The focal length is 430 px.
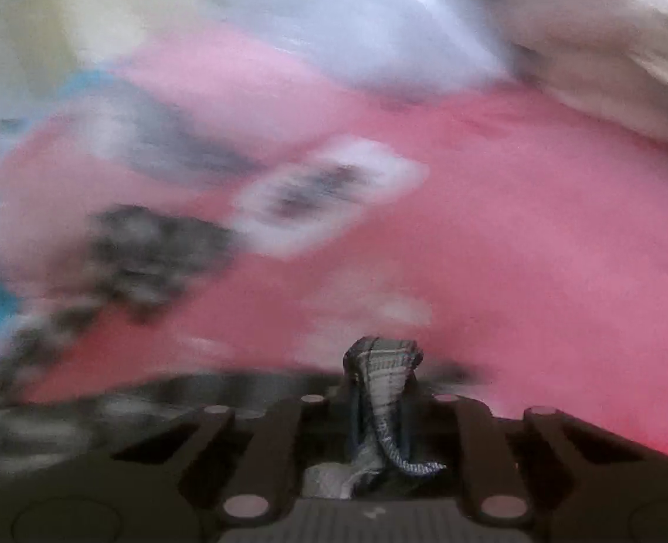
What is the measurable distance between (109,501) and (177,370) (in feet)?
0.969

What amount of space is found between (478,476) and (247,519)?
0.117 feet

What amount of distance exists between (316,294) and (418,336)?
107 millimetres

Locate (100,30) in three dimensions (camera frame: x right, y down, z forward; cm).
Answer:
(-116.8, -116.8, 170.3)

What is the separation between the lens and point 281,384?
248 mm

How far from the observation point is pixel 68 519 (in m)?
0.047

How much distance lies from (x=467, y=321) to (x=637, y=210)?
151mm

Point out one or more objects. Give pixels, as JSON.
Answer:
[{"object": "black-and-white plaid cotton shirt", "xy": [385, 379]}]

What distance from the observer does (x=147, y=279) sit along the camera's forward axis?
1.632ft

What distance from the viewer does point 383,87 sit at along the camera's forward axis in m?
0.547

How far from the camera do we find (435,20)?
18.83 inches

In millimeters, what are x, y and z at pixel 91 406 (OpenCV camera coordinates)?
(-210, 114, 326)

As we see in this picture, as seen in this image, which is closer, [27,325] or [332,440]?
[332,440]

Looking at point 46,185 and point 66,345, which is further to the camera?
point 46,185

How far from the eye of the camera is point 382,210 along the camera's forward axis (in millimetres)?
398

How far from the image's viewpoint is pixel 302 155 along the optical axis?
626 millimetres

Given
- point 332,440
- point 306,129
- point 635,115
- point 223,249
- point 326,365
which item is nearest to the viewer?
point 332,440

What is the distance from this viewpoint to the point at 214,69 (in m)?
0.542
